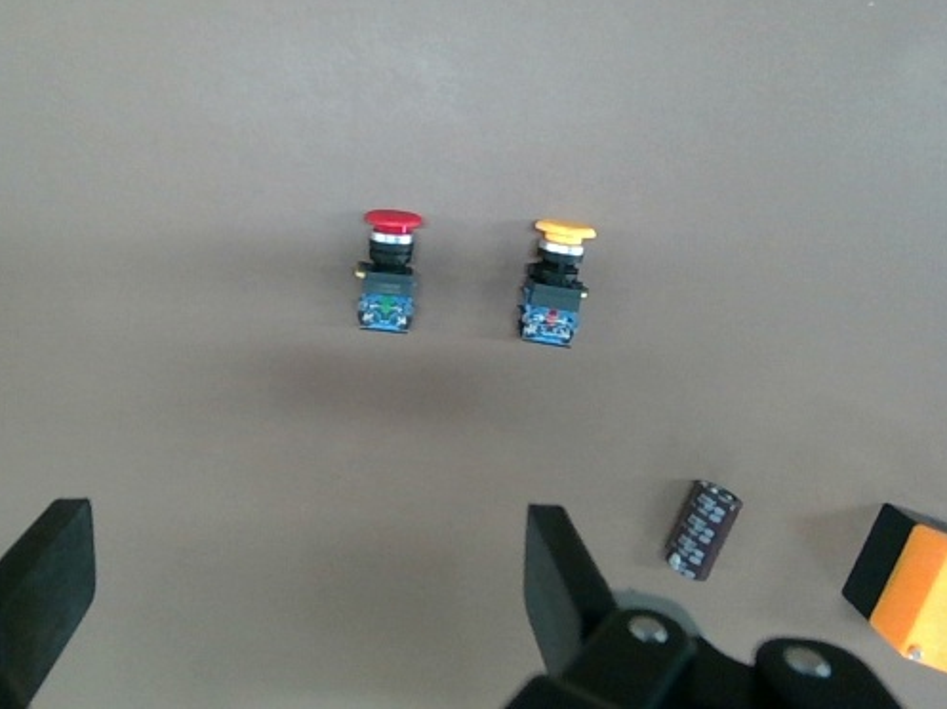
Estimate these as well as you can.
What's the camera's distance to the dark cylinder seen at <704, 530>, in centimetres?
49.6 centimetres.

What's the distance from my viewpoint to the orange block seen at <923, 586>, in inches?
18.3 inches.

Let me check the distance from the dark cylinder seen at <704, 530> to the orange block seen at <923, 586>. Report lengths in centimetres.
13.1 centimetres.

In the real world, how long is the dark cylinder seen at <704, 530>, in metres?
0.065 metres.

